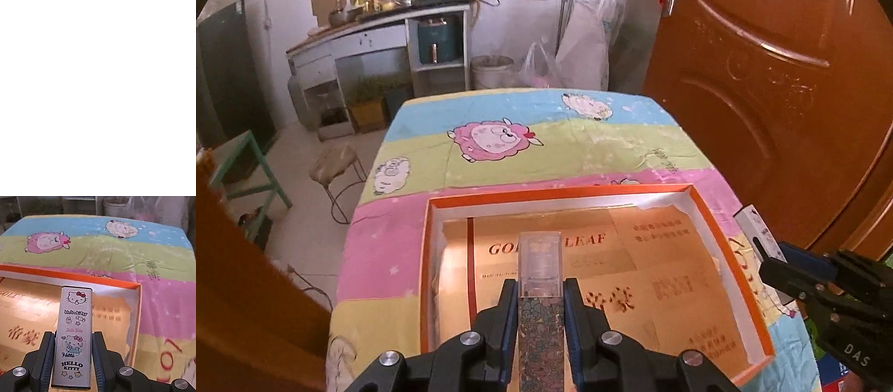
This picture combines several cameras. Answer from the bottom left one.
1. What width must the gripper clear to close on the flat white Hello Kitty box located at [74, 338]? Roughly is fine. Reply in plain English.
Around 0.02 meters, I'd say.
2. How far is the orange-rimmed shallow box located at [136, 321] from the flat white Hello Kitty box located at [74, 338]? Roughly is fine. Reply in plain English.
Around 0.13 meters.
